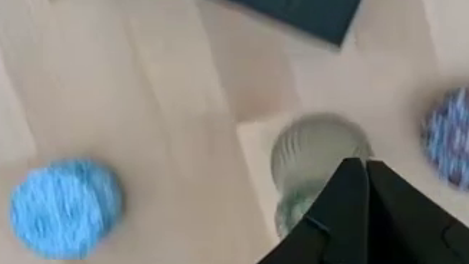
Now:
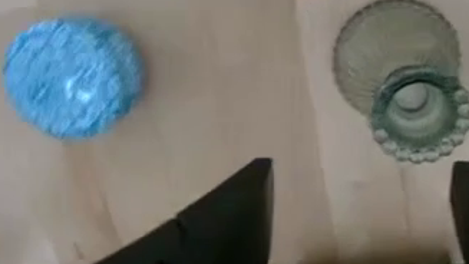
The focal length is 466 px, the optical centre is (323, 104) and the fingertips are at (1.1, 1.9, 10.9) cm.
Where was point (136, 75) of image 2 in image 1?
[115, 199]
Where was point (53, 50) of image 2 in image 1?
[47, 192]
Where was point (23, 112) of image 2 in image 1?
[27, 243]
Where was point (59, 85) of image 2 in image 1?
[53, 218]
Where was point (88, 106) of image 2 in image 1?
[76, 231]
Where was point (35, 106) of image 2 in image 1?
[36, 237]
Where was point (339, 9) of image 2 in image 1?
[270, 129]
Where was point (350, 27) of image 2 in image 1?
[281, 143]
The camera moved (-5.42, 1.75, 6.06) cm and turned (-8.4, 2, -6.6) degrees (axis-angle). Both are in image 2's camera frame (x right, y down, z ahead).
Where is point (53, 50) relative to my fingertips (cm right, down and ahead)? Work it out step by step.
Same point in image 1: (47, 192)
Lens distortion: small
Without the rotation = (47, 192) rotated by (8.4, -2, 6.6) degrees = (24, 91)
Shift in y = 91 - 50 = 41 px
Pixels from centre = 91 - 104 = -13 px
Depth = (focal length * move down - pixels from centre * move ahead) / shift = (466 * 1.75 - (-13) * 6.06) / 41 = (815.5 - (-78.78)) / 41 = 894.28 / 41 = 21.8 cm
Right of the camera = (x - centre x) * depth / focal length = (53 - 323) * 21.8 / 466 = -12.6 cm
Down from the camera = (y - centre y) * depth / focal length = (50 - 104) * 21.8 / 466 = -2.5 cm
From the fingertips = (right, down, depth) - fingertips = (-12.6, -2.5, 21.8) - (1.1, 1.9, 10.9) = (-13.7, -4.4, 10.9) cm
Between the fingers? no
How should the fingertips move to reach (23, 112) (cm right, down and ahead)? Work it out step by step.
Same point in image 1: (27, 243)
Lens distortion: small
Without the rotation = (27, 243) rotated by (8.4, -2, 6.6) degrees = (2, 138)
Shift in y = 138 - 112 = 26 px
Pixels from centre = 138 - 104 = 34 px
Depth = (focal length * move down - pixels from centre * move ahead) / shift = (466 * 1.75 - 34 * 6.06) / 26 = (815.5 - 206.04) / 26 = 609.46 / 26 = 23.4 cm
Right of the camera ~ -15.2 cm
Down from the camera ~ 0.4 cm
From the fingertips = (right, down, depth) - fingertips = (-15.2, 0.4, 23.4) - (1.1, 1.9, 10.9) = (-16.3, -1.5, 12.5) cm
Between the fingers? no
